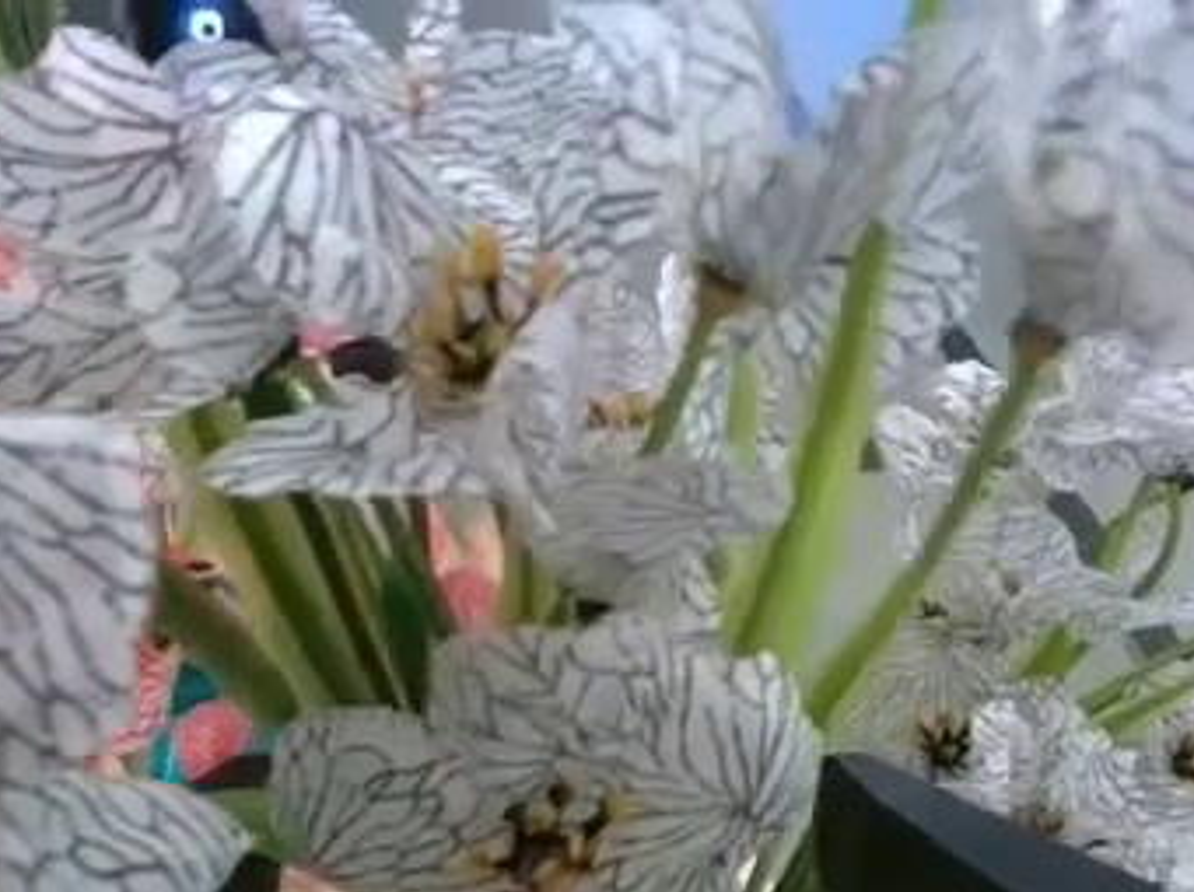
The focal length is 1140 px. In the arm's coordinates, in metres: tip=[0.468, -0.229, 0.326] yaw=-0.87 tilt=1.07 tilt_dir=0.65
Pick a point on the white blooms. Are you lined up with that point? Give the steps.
White blooms: pixel (547, 823)
Going straight down, the gripper lands at: (572, 835)
Error right in the picture ≈ -0.002 m
Error up in the picture ≈ 0.002 m
Picture right, in the arm's axes = (cos(yaw), sin(yaw)) = (cos(-0.87), sin(-0.87)) = (0.645, -0.764)
Picture up, in the arm's axes = (-sin(yaw), cos(yaw)) = (0.764, 0.645)
Move = error right × picture right + error up × picture up = -0.002 × (0.645, -0.764) + 0.002 × (0.764, 0.645) = (0.000, 0.003) m
Goal = tip + move = (0.468, -0.229) + (0.000, 0.003) = (0.468, -0.226) m
Length of the move = √(0.000² + 0.003²) = 0.003 m
Lined up (within 0.02 m)? 0.003 < 0.02, so yes
